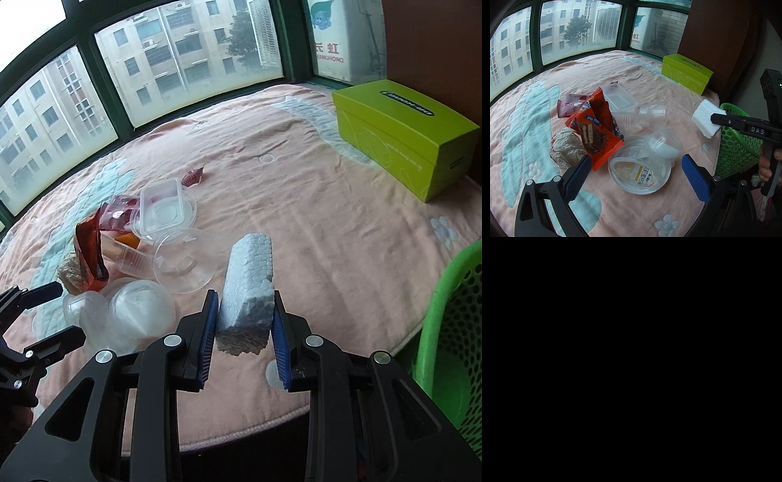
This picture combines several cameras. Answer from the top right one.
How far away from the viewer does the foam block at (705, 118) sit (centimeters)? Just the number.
18

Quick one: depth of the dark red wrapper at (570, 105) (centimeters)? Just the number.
21

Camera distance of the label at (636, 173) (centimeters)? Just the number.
13

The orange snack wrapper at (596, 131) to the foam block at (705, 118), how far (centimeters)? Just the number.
19

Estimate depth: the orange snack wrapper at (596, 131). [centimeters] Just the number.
14

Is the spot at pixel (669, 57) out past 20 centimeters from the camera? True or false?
true

